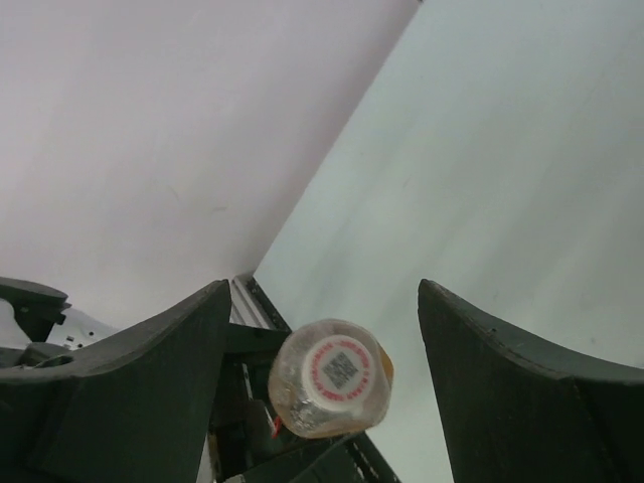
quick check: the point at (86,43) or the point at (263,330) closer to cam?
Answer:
point at (263,330)
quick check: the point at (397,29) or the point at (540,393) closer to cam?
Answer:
point at (540,393)
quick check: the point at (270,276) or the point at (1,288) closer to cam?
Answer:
point at (1,288)
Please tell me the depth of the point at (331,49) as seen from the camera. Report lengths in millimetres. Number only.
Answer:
779
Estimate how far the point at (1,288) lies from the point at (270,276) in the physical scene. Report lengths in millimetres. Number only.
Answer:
435
